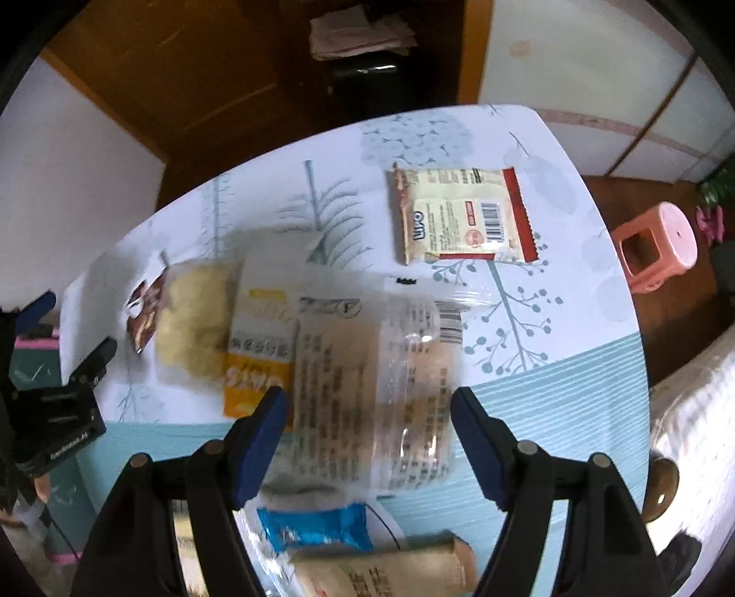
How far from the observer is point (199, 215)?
7.84 inches

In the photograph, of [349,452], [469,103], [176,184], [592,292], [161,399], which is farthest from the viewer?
[176,184]

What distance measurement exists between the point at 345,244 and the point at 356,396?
0.324 ft

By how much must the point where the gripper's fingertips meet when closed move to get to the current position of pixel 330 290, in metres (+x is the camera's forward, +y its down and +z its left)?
(0.002, -0.048, 0.019)

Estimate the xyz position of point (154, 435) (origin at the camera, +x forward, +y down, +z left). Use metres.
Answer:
(0.176, 0.105, 0.188)

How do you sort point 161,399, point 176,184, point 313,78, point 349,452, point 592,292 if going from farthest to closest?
1. point 176,184
2. point 313,78
3. point 161,399
4. point 592,292
5. point 349,452

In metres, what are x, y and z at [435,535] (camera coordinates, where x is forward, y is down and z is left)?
(0.137, 0.142, -0.043)

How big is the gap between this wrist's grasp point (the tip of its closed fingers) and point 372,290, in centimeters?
4.8

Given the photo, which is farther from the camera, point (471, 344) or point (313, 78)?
point (313, 78)

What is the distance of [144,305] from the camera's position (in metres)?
0.177

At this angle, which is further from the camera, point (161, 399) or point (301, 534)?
point (161, 399)

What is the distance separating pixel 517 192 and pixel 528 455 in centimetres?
15.7

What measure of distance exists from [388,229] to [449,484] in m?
0.162

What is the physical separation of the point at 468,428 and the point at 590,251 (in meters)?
0.163

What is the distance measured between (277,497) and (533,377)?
17.4 centimetres

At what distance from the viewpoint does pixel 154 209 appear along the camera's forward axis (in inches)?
38.67

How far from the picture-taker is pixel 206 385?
0.501 feet

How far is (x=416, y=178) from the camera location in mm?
157

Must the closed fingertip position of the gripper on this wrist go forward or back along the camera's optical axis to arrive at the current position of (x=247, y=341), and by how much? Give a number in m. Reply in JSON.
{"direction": "forward", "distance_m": 0.023}

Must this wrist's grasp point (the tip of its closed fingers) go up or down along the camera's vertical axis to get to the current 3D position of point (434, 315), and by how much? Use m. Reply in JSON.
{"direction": "up", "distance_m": 0.037}

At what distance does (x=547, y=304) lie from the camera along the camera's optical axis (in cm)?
15.0

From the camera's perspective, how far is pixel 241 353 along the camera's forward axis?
15.2cm

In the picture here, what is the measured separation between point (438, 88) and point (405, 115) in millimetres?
552

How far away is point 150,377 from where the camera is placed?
184 millimetres

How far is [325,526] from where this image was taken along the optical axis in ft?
0.422

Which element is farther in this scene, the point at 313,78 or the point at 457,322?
the point at 313,78

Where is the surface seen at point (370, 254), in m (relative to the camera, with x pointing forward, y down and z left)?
(0.170, -0.038, -0.001)
